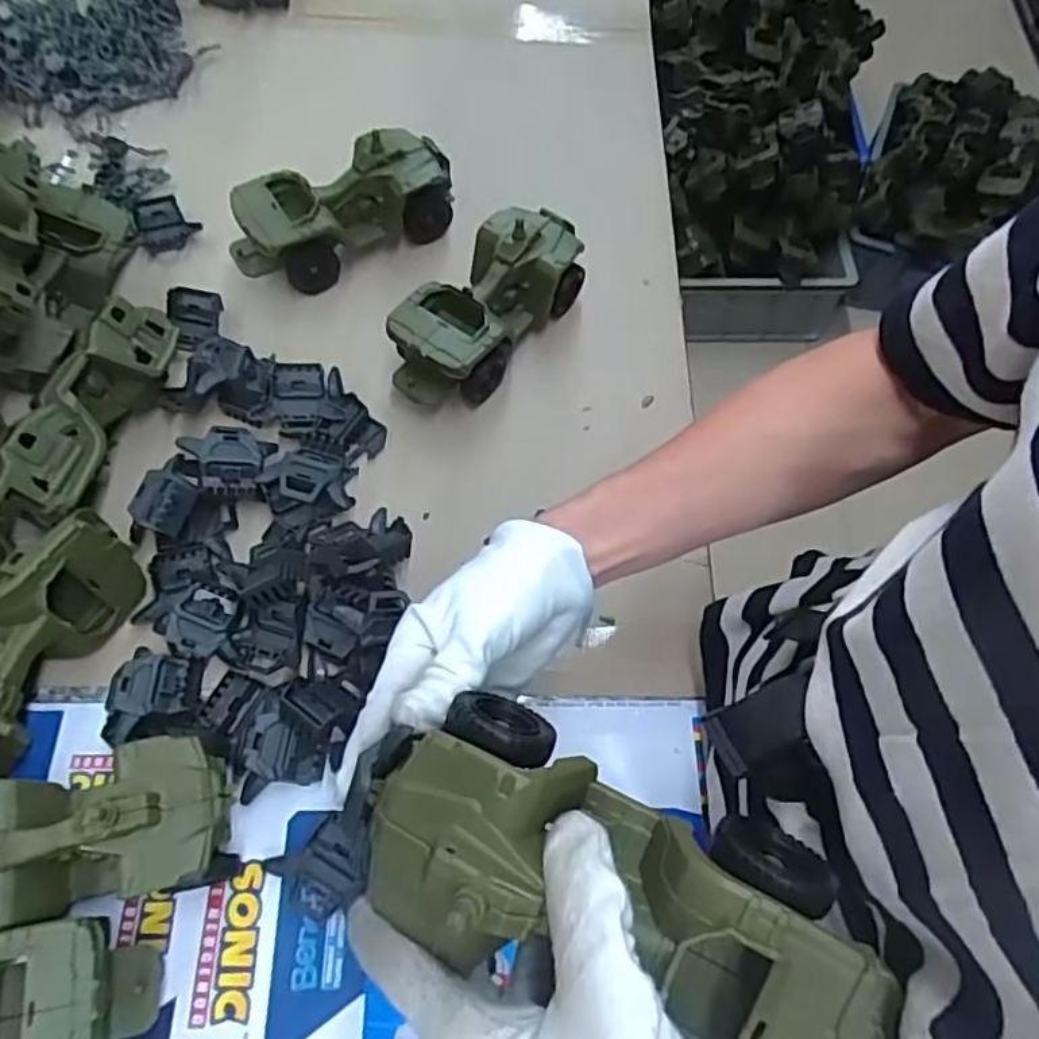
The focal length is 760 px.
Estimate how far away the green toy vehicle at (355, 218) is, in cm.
65.5
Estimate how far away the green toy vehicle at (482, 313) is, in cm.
61.1
